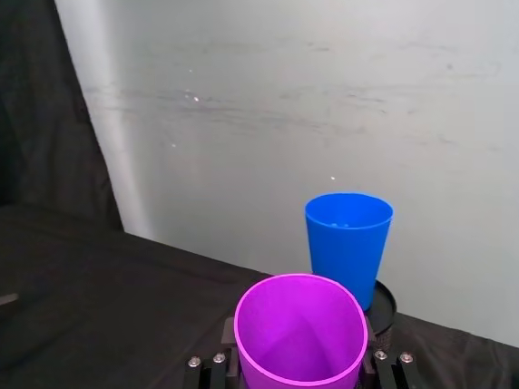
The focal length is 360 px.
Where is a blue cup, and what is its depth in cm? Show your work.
Location: (337, 228)
Opposite edges: (309, 238), (381, 256)
Size in pixels = √((381 − 309)² + (256 − 238)²) = 74 px
Physical size ≈ 5.3 cm
Distance = focal length × physical size / size in pixels = 360 × 5.3 / 74 = 25.8 cm
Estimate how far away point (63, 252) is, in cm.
55.8
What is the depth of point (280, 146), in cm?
74.0
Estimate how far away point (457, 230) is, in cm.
64.0
